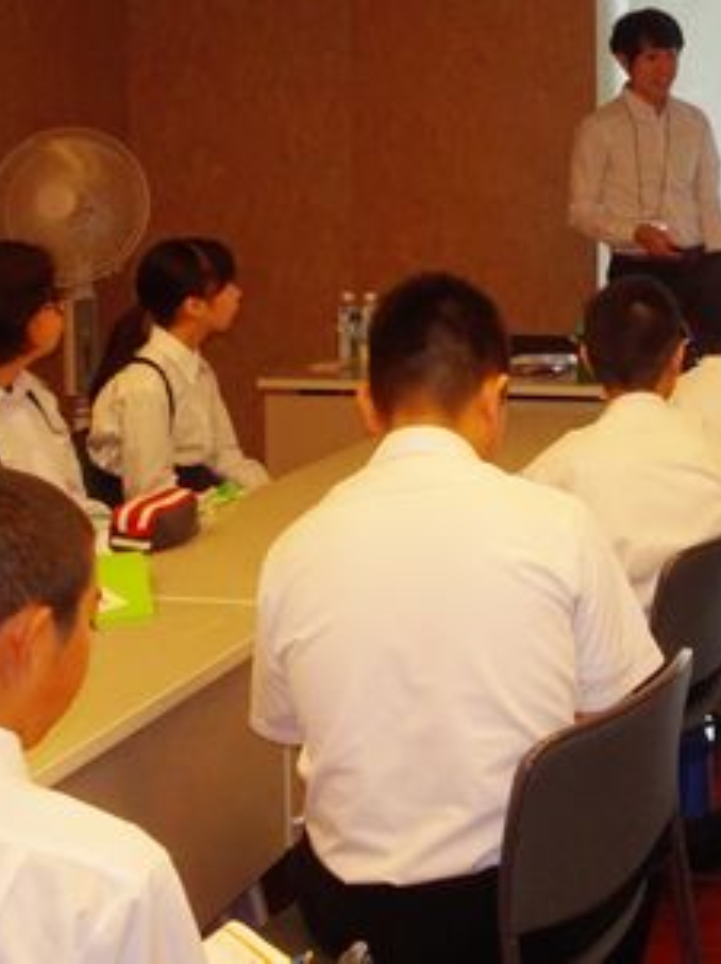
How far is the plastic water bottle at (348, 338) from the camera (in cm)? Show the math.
Edges: (348, 289), (350, 376)
True size ≈ 27.8 cm
Size in the image = sqrt((350 - 348)^2 + (376 - 289)^2) = 87 px
Focal length ≈ 1880 px
Depth = focal length * true size / size in the image = 1880 * 27.8 / 87 = 600.7 cm
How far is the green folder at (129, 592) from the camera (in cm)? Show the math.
Edges: (126, 550), (126, 622)
True size ≈ 10.8 cm
Size in the image = 622 - 550 = 72 px
Depth = focal length * true size / size in the image = 1880 * 10.8 / 72 = 282.0 cm
